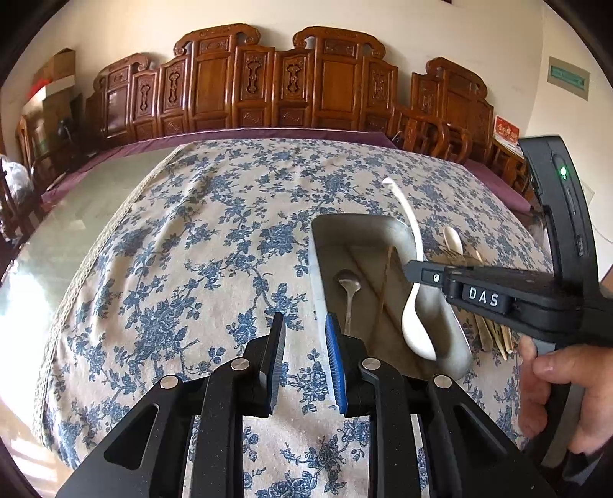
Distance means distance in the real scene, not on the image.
**So how far is the spot at pixel (466, 102) from the spot at pixel (333, 308)?**
around 66.5 in

**Which has the larger distance to the camera, the spot at pixel (399, 240) or the spot at pixel (466, 102)?**
the spot at pixel (466, 102)

**The spot at pixel (224, 205) or the spot at pixel (146, 322): which one is nearer the camera?**
the spot at pixel (146, 322)

